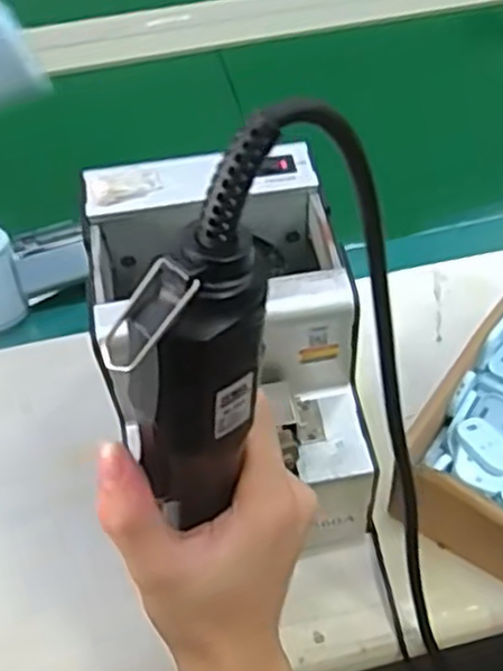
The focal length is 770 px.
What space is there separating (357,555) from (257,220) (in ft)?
0.641

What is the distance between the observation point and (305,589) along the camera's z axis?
41.7 centimetres

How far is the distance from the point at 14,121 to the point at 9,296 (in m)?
0.268

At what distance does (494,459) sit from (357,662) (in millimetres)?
135

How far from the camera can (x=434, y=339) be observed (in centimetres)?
52.6

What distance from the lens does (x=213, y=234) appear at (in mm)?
221

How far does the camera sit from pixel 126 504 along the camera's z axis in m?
0.273

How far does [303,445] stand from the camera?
0.392m

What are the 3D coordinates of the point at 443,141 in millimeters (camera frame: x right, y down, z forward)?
(191, -186, 780)

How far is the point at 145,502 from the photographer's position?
276mm

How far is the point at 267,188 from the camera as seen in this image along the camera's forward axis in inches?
16.40

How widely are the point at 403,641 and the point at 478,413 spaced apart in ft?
0.451

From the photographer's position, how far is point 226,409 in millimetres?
256

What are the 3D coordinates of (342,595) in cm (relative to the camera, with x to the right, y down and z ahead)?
(5.1, 14.7, 41.6)

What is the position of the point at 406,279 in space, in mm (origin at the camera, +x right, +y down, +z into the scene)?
(113, -37, 560)

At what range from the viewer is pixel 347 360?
0.396 m
